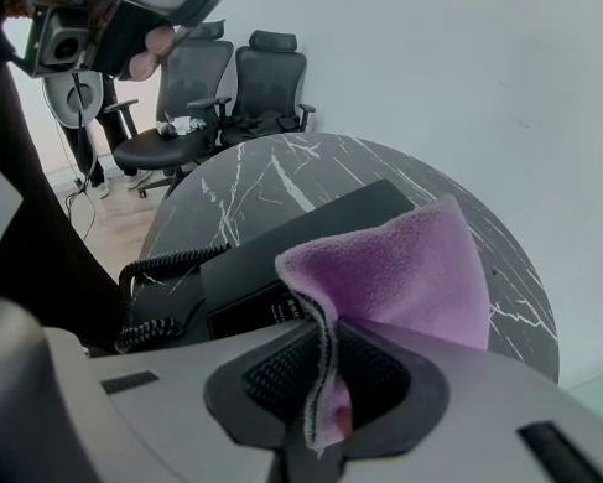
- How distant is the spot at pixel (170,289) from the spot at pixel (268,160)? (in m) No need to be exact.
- Approx. 0.28 meters
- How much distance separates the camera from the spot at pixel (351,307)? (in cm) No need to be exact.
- Approx. 11 centimeters
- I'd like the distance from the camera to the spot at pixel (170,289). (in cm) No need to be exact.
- Approx. 17 centimeters
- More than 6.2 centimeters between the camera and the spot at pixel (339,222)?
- Yes
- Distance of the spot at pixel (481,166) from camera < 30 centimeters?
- No
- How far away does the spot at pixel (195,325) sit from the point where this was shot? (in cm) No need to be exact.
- Approx. 15 centimeters
